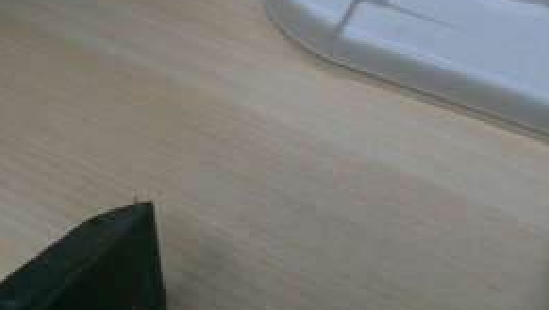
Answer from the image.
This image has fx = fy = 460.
| real distance point (160, 300) to point (256, 55) | 3 in |
| depth at point (441, 70) | 4 in |
| nearer the camera, point (137, 200) or point (160, 300) | point (160, 300) |
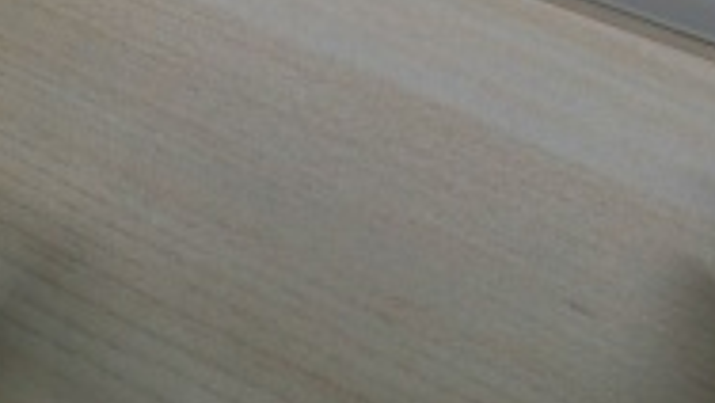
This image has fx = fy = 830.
| real distance point (180, 5) to point (77, 165) | 1 in |
| depth at point (260, 96) | 4 in |
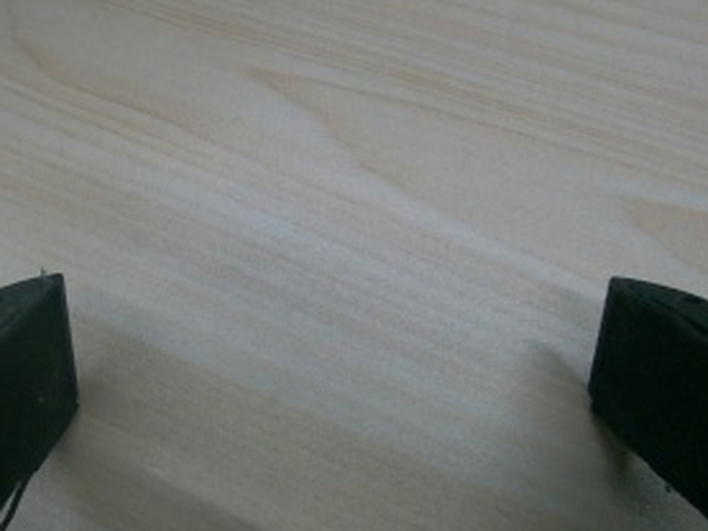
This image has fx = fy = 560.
| real distance point (553, 254) to point (65, 151) | 4 in |
| depth at point (553, 254) | 5 in |
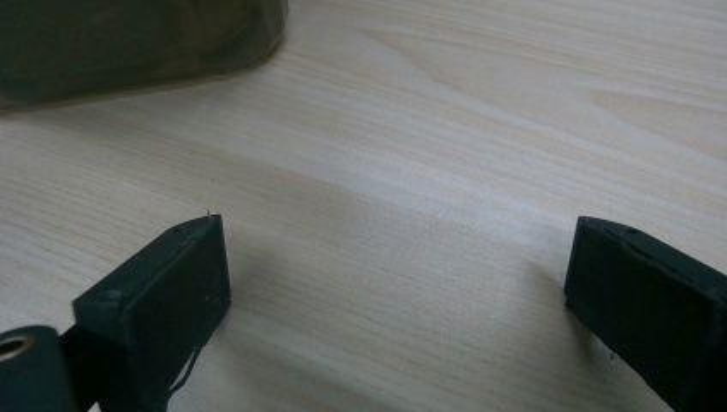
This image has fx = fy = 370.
| real distance point (184, 277) to point (508, 134) | 4 in |
| depth at point (508, 134) | 5 in |
